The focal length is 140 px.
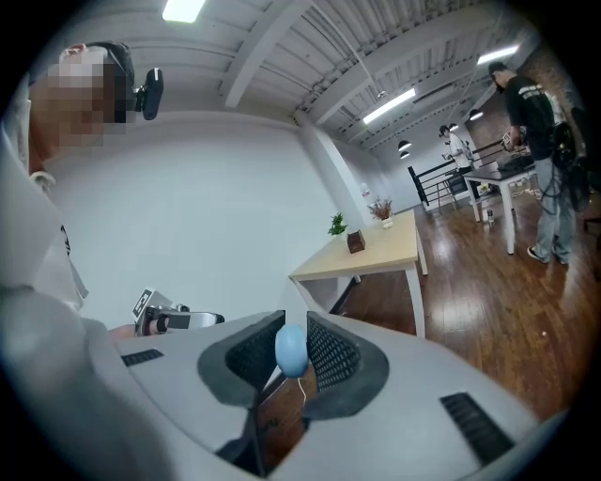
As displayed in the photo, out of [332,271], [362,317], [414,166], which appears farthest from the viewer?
[414,166]

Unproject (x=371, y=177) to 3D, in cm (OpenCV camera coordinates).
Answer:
(227.9, -203.0, 396.4)

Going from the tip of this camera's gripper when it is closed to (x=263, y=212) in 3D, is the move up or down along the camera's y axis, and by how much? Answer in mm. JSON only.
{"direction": "up", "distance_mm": 313}

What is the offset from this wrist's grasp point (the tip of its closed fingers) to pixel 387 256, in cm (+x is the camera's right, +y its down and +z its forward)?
(46.3, 2.3, 55.5)

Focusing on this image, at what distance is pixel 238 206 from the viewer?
3.658ft

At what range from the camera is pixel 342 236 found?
1399 mm

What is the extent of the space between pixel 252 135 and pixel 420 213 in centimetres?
400.5

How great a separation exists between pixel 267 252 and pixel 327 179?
5.212ft

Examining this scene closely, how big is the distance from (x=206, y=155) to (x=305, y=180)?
120.7 cm

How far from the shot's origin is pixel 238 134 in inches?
50.31

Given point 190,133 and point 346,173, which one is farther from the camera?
point 346,173

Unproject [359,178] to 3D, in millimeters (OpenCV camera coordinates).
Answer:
(1442, -1501, 3095)

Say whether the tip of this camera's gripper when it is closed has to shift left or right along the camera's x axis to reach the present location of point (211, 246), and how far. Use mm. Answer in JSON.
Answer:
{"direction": "left", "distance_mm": 609}

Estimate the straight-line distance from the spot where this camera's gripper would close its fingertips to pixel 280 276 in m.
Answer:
1.14

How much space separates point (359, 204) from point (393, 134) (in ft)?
13.72

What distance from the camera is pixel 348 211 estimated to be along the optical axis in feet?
6.94

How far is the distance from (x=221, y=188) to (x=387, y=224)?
1.40 meters

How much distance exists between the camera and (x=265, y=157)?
4.729 feet

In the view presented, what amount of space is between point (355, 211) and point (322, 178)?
738mm

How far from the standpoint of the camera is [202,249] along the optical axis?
861 millimetres

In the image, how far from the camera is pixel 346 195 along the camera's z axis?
6.733 ft

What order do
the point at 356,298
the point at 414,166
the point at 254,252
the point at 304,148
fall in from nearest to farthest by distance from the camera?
the point at 254,252, the point at 356,298, the point at 304,148, the point at 414,166

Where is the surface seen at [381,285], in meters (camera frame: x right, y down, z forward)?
(0.986, 0.524, 1.514)

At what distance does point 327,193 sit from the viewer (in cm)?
205.3

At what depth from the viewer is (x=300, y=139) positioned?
2.05m

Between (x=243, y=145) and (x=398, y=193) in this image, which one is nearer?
(x=243, y=145)
